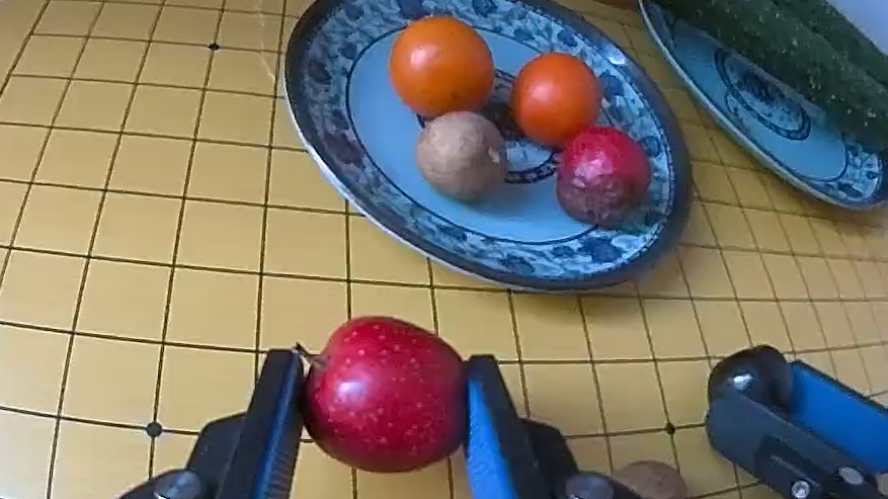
what is distance of the red fruit at (x=387, y=403) to the camera
In centimeters, please.
=> 10.5
Would you mind estimating how wide the red fruit at (x=387, y=403) is? In centimeters, please.
=> 2.9
